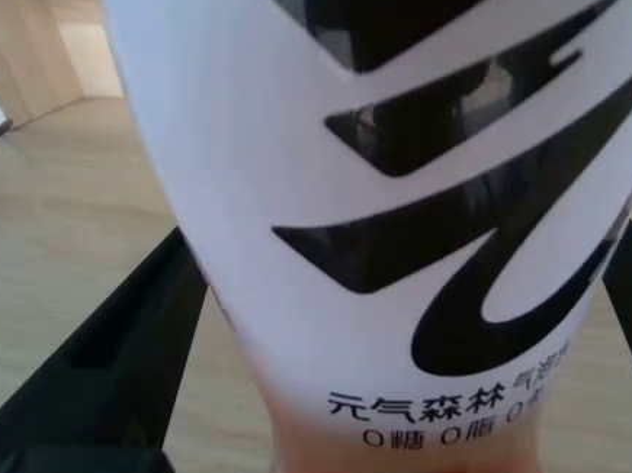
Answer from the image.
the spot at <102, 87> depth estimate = 555 mm
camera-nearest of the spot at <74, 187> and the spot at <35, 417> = The spot at <35, 417>
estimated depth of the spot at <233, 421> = 175 mm
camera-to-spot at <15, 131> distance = 513 mm
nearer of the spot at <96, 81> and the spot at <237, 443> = The spot at <237, 443>
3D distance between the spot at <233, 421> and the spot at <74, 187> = 271 mm
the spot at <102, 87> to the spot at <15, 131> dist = 97 mm
